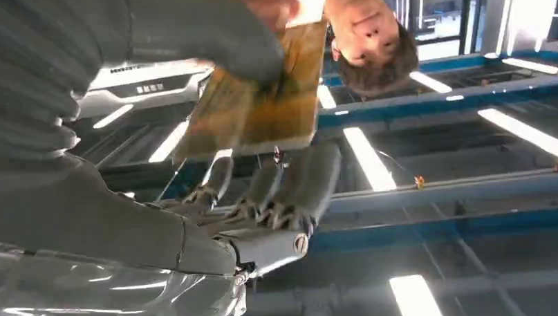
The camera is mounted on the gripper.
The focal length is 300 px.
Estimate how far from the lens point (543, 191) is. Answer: I'd say 2.21m.
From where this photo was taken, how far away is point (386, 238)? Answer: About 2.26m.
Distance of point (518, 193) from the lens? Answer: 2.24m from the camera.
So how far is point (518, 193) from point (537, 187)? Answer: 0.13m
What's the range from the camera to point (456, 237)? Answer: 2.18m or so.
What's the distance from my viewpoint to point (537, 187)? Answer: Somewhere near 2.20m.
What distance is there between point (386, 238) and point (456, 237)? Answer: Just about 0.50m.
